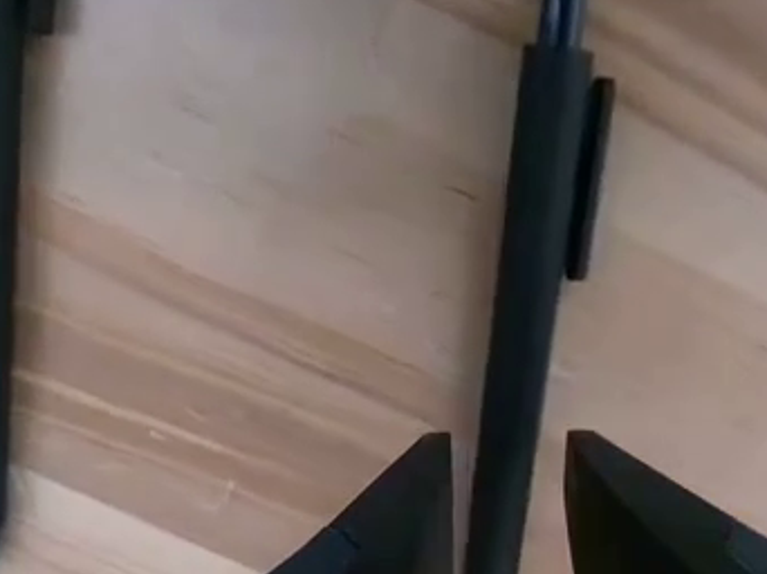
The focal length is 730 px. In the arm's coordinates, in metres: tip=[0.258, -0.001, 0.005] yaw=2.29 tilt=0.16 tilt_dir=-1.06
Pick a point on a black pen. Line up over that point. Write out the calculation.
Black pen: at (516, 290)
Spot straight below the gripper: (521, 432)
Gap right in the picture ≈ -0.002 m
Gap up in the picture ≈ 0.024 m
Picture right, in the arm's axes = (cos(yaw), sin(yaw)) = (cos(2.29), sin(2.29)) = (-0.659, 0.752)
Picture up, in the arm's axes = (-sin(yaw), cos(yaw)) = (-0.752, -0.659)
Move = gap right * picture right + gap up * picture up = -0.002 * (-0.659, 0.752) + 0.024 * (-0.752, -0.659) = (-0.017, -0.017) m
Target = tip + move = (0.258, -0.001) + (-0.017, -0.017) = (0.241, -0.018) m
Distance to move = sqrt((-0.017)^2 + (-0.017)^2) = 0.024 m
Lined up before moving (within 0.02 m)? 0.024 >= 0.02, so no
